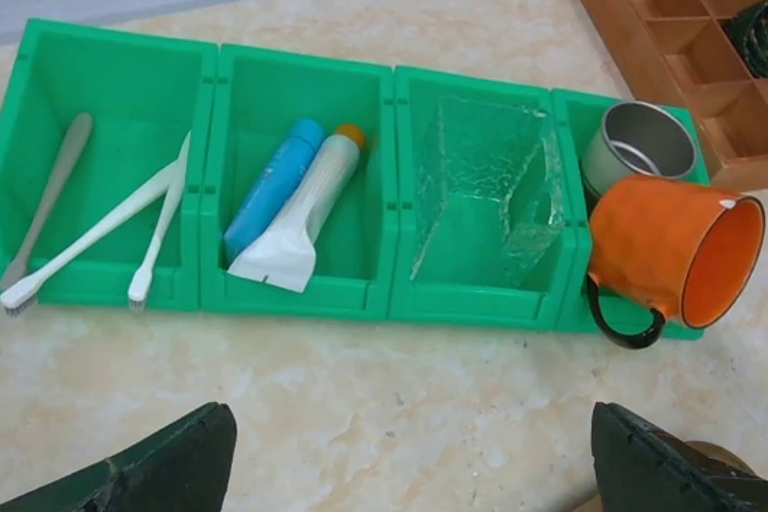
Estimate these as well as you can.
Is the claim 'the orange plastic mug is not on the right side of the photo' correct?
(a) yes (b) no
b

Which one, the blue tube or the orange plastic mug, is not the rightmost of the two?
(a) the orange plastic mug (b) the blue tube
b

